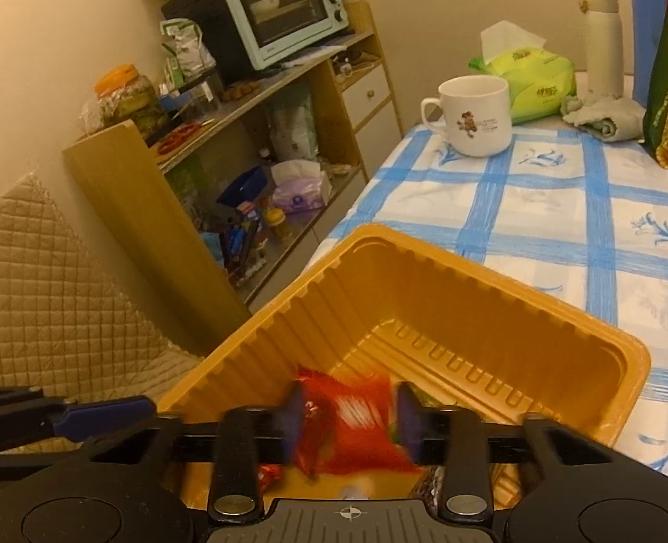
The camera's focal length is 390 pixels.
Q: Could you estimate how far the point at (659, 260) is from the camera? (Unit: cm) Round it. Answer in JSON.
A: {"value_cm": 25}
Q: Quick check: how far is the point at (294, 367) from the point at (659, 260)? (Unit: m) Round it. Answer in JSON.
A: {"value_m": 0.31}
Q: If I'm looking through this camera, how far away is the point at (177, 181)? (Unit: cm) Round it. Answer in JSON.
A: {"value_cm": 103}
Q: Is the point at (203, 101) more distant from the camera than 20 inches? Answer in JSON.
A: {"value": true}
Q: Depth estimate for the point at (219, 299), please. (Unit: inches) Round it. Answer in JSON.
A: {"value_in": 34}
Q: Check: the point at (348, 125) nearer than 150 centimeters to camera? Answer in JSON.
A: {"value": true}
